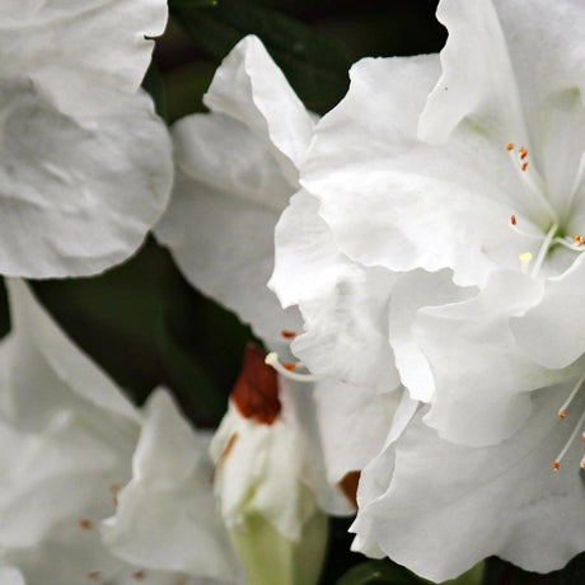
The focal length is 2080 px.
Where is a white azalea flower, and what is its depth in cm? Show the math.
Position in the image: (251, 209)
Edges: (220, 68), (338, 510)
Size in pixels = √((338 − 220)² + (510 − 68)²) = 457 px
Physical size ≈ 6.5 cm
Distance from the camera = focal length × physical size / size in pixels = 2080 × 6.5 / 457 = 29.6 cm
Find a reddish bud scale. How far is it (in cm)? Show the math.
Position in the image: (257, 388)
Edges: (251, 344), (261, 422)
Size in pixels = √((261 − 251)² + (422 − 344)²) = 79 px
Physical size ≈ 1.1 cm
Distance from the camera = focal length × physical size / size in pixels = 2080 × 1.1 / 79 = 29.0 cm
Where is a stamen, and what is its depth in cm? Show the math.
Position in the image: (532, 179)
Edges: (509, 144), (557, 223)
Size in pixels = √((557 − 509)² + (223 − 144)²) = 92 px
Physical size ≈ 1.2 cm
Distance from the camera = focal length × physical size / size in pixels = 2080 × 1.2 / 92 = 27.1 cm
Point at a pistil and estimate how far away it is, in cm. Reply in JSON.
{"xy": [289, 369], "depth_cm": 29.3}
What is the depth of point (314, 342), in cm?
26.5
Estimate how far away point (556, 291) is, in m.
0.253
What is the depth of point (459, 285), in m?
0.261
